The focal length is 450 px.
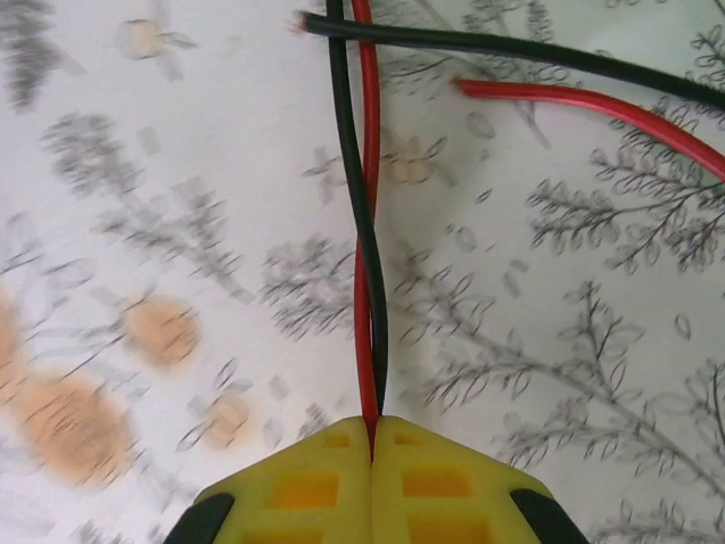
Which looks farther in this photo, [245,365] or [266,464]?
[245,365]

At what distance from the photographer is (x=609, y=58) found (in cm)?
8.6

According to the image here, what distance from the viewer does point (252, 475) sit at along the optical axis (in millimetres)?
69

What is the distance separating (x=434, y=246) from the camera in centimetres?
9.6

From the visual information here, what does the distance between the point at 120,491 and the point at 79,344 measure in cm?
4.0

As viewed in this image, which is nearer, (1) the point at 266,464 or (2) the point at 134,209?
(1) the point at 266,464

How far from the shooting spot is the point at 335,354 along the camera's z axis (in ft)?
0.338

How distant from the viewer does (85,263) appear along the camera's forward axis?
10.6 centimetres

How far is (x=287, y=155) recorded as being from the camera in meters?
0.097

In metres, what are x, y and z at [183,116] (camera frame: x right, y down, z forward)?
(-0.039, -0.034, 0.097)

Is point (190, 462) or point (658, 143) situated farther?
point (190, 462)

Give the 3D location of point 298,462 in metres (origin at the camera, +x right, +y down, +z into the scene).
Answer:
(-0.011, 0.031, 0.073)

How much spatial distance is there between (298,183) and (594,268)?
0.066 m

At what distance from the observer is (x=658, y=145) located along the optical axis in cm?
8.8

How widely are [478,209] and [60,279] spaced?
0.327ft

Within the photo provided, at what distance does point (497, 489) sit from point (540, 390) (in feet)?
0.135

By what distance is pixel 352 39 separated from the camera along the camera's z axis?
8.9 cm

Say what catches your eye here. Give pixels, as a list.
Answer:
- black wire [354, 181]
- red wire [364, 283]
